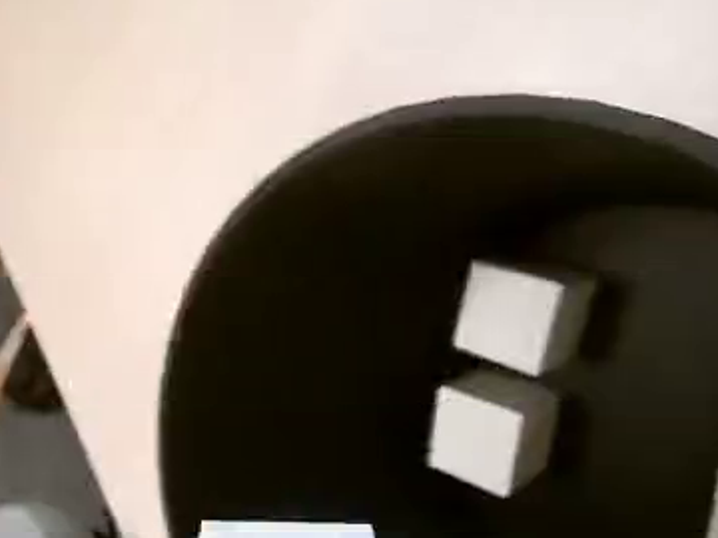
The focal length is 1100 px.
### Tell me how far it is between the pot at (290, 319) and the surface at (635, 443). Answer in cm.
8.0 cm.

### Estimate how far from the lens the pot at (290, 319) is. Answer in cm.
19.2 cm.

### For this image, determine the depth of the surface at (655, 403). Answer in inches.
8.5 in.

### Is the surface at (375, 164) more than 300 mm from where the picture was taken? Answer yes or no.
No.

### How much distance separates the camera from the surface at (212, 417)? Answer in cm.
18.4 cm.

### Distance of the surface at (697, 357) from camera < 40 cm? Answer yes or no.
Yes.

